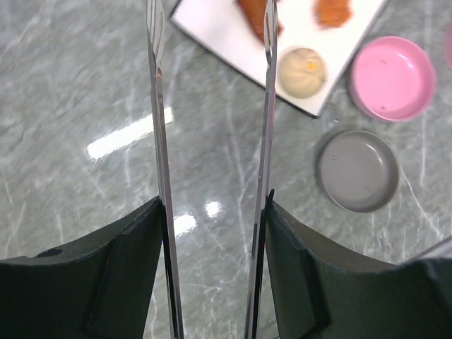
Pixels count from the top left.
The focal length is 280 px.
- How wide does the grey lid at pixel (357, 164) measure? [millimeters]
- around 112 millimeters
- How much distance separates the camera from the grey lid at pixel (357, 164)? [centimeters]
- around 38.6 centimeters
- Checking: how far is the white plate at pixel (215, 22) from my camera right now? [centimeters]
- around 32.4 centimeters
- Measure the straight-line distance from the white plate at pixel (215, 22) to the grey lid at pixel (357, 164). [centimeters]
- around 26.4 centimeters
